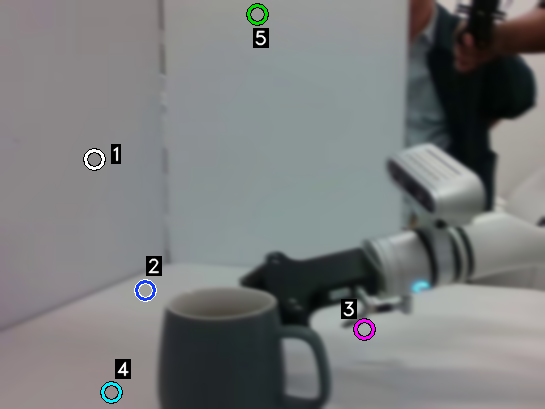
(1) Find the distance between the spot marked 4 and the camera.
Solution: The estimated depth of the spot marked 4 from the camera is 43.5 cm.
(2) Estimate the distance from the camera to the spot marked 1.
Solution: Looking through the camera, the spot marked 1 is about 70.0 cm away.
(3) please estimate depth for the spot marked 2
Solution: In this image, the depth of the spot marked 2 is roughly 72.7 cm.
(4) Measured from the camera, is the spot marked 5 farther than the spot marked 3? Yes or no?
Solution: Yes.
